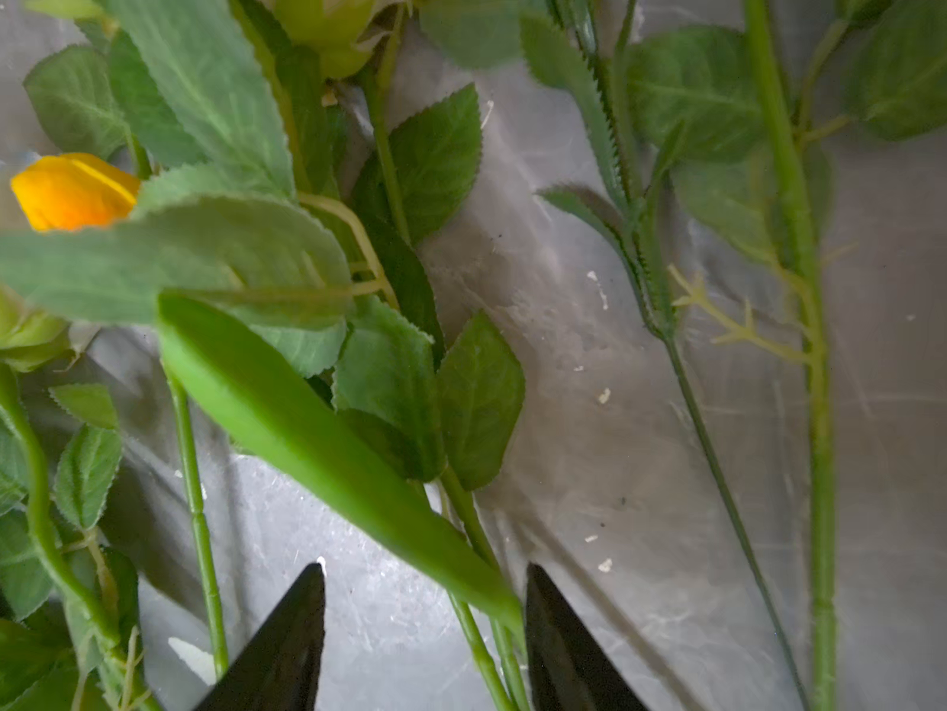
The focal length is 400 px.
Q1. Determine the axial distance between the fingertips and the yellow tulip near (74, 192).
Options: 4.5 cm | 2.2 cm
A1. 4.5 cm

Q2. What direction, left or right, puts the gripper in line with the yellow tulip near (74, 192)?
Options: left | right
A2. left

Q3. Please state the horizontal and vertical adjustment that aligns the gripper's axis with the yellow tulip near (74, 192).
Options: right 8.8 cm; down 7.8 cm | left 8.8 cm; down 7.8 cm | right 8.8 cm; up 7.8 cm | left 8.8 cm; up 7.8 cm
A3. left 8.8 cm; up 7.8 cm

